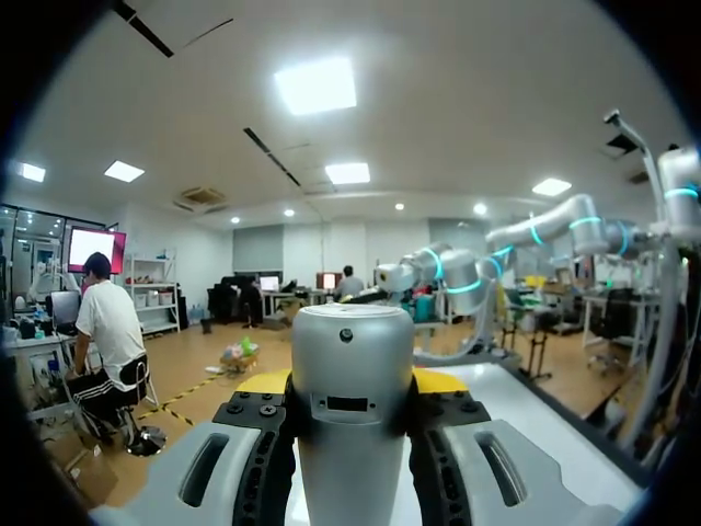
How far off is point (505, 113) from whoever took this picture (m)?
Answer: 1.53
Which has the lower depth value, the silver cylinder at (353, 416) or point (192, 194)?
Answer: silver cylinder at (353, 416)
Which one is more distant from the lens: point (431, 138) or point (550, 227)?
Answer: point (431, 138)
what depth is point (216, 195) at
Report lengths in m.
Answer: 3.48
Which object has the greater depth, point (401, 328) or point (513, 284)?
Answer: point (513, 284)
I need the actual distance from point (431, 138) to the silver cylinder at (353, 416), not the on-screen one. Report lengths in m.
Answer: 2.85
